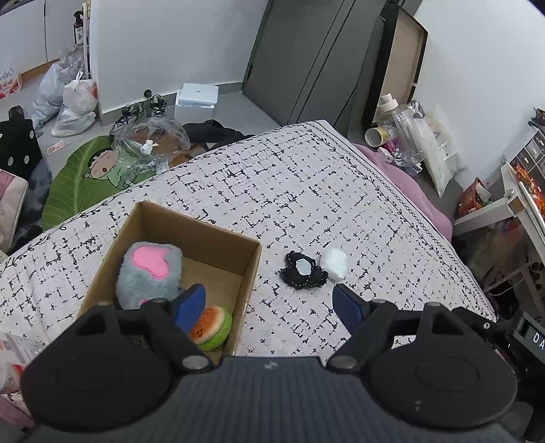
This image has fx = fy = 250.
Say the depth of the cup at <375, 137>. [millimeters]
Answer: That's 722mm.
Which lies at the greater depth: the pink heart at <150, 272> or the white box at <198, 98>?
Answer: My answer is the white box.
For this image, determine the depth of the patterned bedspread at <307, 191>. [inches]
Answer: The depth is 19in.
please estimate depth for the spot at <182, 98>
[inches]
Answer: Around 43in.
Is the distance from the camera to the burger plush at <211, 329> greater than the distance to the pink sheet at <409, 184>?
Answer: Nope.
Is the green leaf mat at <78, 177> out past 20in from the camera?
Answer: Yep.
